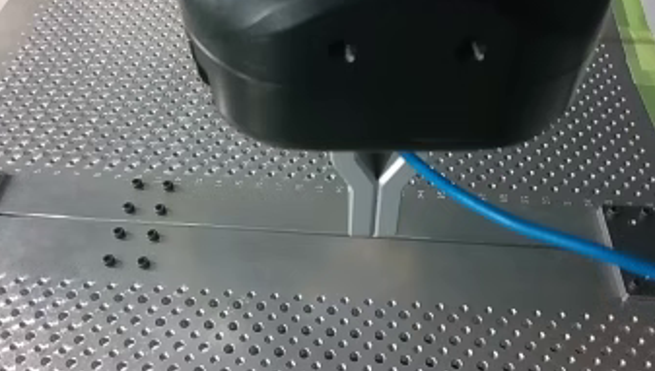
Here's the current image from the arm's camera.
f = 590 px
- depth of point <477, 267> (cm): 53
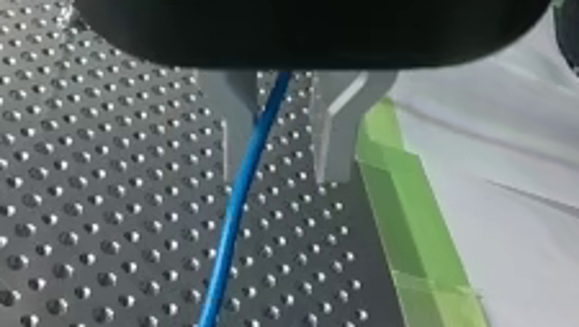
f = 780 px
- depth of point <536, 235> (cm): 53
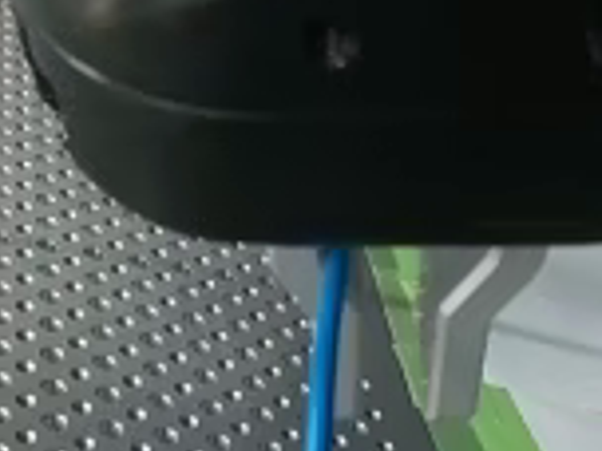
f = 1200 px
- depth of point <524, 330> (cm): 60
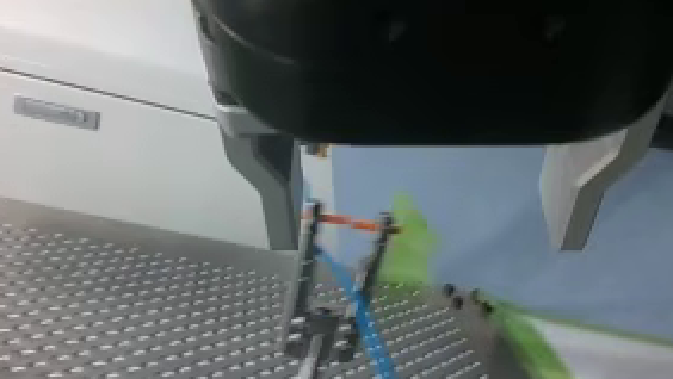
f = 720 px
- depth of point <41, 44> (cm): 119
